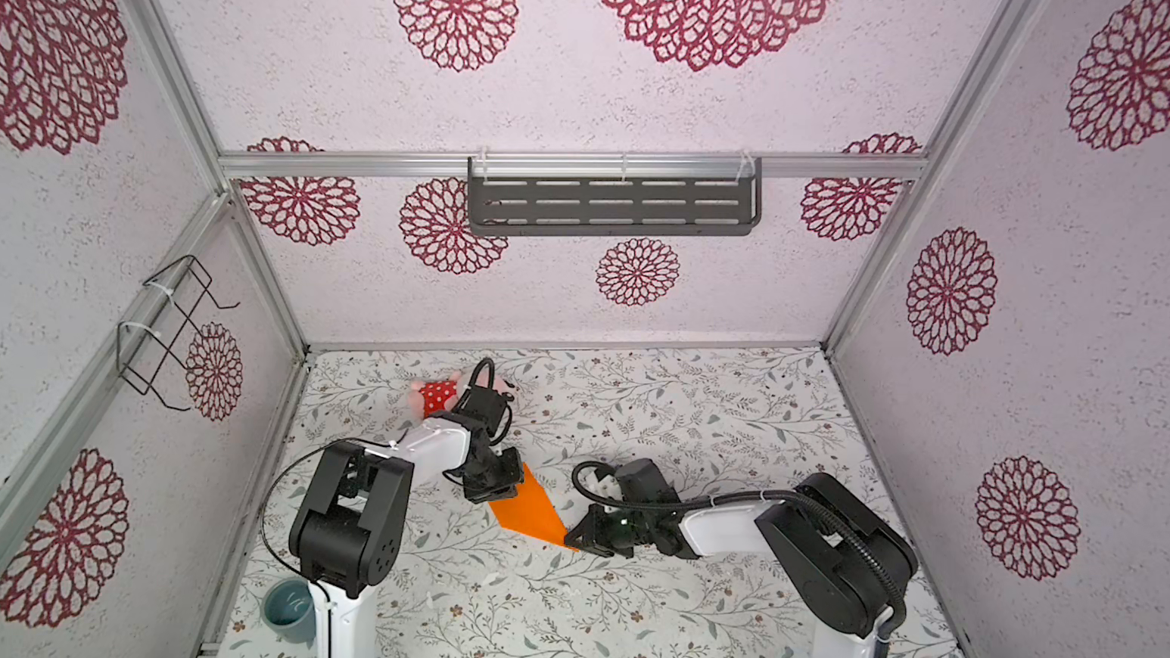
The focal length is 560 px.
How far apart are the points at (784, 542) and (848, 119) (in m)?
0.76
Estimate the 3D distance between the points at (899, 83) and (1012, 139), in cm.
17.9
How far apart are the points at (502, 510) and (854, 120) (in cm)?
86.8
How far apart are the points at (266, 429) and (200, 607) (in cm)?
36.3
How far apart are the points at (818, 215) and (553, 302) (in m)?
0.53
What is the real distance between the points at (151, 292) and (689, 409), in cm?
92.9
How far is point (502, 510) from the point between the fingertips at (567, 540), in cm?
12.5
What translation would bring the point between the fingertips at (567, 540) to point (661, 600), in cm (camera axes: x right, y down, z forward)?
14.5, 8.0, -5.8
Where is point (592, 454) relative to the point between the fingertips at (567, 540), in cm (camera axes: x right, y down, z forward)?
5.4, -13.4, 11.9
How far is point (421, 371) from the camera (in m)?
1.20
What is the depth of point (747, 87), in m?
0.87
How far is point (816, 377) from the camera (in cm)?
119.3
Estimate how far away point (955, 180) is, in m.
0.93
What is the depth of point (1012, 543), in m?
0.82
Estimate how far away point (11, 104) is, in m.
0.59
